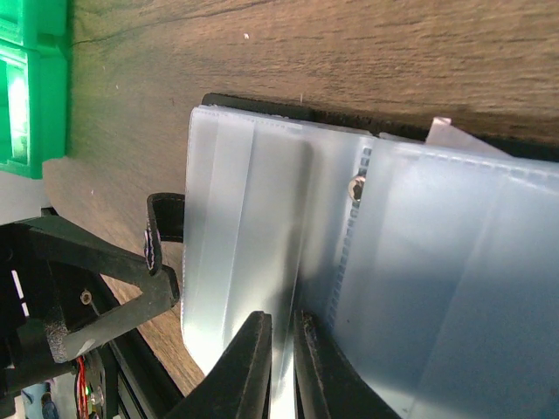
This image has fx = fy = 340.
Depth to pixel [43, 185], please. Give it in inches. 21.6
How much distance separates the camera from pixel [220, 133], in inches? 4.1
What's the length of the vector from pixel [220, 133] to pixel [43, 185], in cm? 57.6
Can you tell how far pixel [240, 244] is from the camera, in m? 0.101
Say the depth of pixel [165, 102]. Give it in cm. 16.1
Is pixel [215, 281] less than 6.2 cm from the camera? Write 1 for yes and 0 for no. 0
